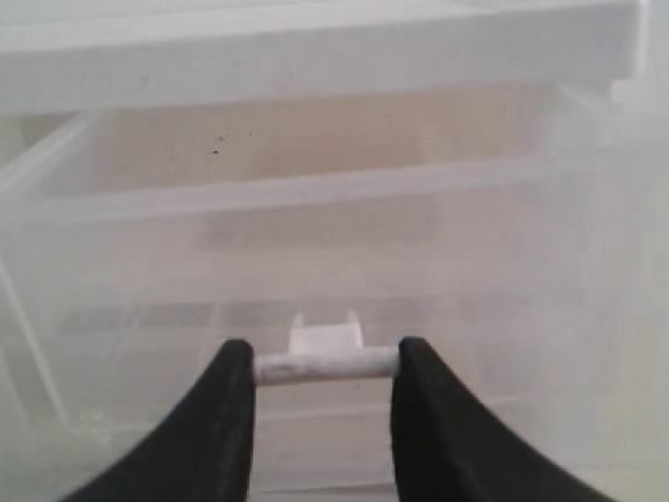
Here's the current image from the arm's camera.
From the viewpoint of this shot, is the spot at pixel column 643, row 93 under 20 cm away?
nope
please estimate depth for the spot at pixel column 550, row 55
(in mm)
144 mm
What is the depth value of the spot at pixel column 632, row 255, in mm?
375 mm
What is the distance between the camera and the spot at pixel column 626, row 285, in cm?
36.8 cm
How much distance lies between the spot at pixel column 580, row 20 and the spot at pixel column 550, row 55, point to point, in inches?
0.4 in
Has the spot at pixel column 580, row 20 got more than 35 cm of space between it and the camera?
nope
